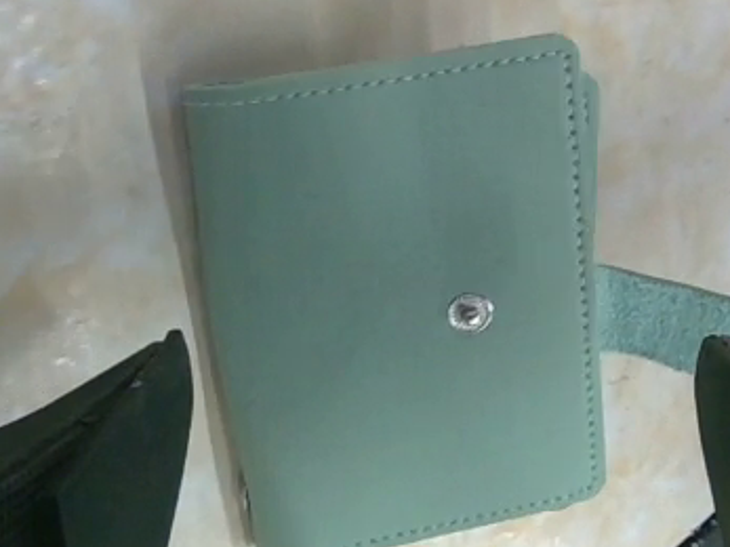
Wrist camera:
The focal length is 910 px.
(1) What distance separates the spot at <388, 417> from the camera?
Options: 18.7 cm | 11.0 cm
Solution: 18.7 cm
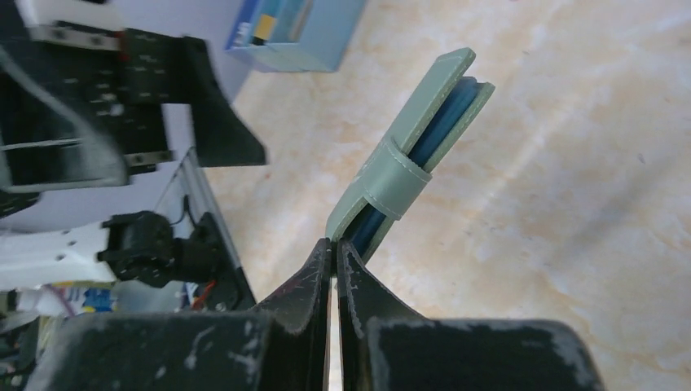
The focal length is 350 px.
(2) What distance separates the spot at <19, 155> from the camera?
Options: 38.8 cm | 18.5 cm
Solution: 18.5 cm
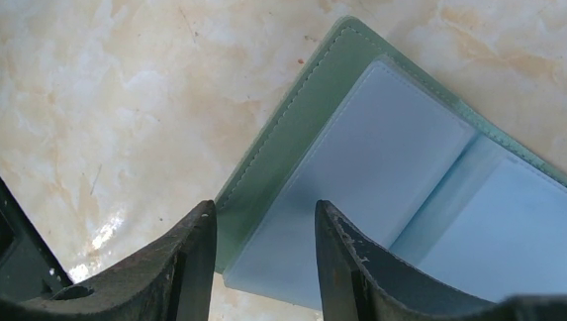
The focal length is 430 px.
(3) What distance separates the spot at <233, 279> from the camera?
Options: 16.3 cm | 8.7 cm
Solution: 16.3 cm
